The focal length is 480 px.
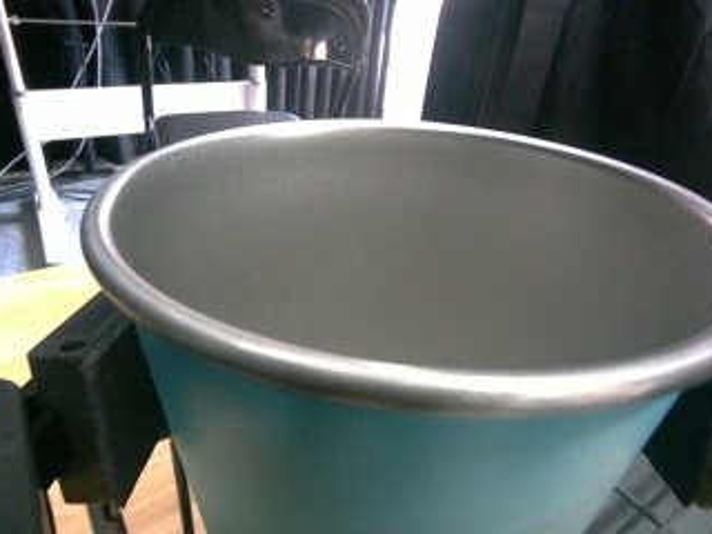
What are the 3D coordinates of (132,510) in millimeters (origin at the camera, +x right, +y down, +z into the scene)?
(-90, 98, 190)

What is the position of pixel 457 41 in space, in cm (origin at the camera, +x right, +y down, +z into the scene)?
(27.1, -60.9, 130.7)

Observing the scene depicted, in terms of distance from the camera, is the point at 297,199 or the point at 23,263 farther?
the point at 23,263

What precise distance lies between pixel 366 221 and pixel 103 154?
206.4cm

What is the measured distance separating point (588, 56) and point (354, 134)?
1.413m

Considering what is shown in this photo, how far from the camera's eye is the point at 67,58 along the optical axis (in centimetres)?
153.1

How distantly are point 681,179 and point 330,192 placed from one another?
1305mm

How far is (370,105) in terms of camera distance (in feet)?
7.599

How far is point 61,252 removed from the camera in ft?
4.439

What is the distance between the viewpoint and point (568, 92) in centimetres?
132.4

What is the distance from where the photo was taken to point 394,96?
234.7cm

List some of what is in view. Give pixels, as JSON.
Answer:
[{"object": "cup", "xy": [403, 443]}]

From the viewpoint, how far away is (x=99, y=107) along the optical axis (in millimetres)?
1467

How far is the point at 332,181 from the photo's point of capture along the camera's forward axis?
0.289ft

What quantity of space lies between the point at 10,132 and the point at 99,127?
356 millimetres

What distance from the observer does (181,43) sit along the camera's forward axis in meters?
0.845

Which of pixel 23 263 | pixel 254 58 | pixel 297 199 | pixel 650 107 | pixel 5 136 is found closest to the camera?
pixel 297 199
